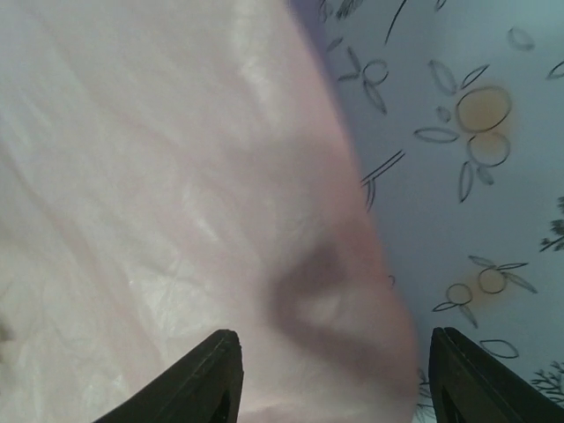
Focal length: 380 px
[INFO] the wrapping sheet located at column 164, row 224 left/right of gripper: Left
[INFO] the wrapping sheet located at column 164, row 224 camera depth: 0.13 m
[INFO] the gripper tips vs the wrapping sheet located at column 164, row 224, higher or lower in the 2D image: Lower
